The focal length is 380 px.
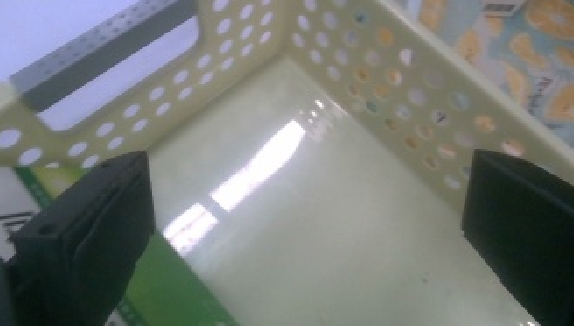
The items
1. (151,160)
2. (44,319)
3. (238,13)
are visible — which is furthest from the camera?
(151,160)

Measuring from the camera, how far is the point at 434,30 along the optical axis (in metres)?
0.217

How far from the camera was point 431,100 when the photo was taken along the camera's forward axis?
0.183 m

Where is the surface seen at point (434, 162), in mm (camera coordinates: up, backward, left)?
(1, -210, -80)

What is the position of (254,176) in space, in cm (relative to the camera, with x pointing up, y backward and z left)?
(-0.7, -22.0, 1.9)

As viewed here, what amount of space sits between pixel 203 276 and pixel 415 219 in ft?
0.401

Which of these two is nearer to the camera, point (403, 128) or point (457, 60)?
point (457, 60)

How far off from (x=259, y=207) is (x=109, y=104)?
3.75 inches

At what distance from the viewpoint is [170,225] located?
0.206 meters

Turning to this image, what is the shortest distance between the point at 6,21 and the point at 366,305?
0.279m

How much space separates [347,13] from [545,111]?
15.7 centimetres

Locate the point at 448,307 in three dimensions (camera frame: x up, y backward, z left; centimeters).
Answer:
(-7.7, -20.9, -8.6)

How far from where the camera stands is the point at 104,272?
68mm

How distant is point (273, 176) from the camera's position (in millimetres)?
221

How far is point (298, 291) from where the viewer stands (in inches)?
8.01

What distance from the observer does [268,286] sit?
0.664 ft

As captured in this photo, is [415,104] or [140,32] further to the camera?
[415,104]

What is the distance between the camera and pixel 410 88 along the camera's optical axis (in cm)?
18.8

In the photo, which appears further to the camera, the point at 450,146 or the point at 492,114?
the point at 450,146

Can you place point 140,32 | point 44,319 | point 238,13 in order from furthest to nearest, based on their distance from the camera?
point 238,13 → point 140,32 → point 44,319

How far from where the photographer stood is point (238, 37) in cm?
20.2

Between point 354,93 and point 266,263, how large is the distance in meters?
0.108

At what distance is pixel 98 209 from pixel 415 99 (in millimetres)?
162
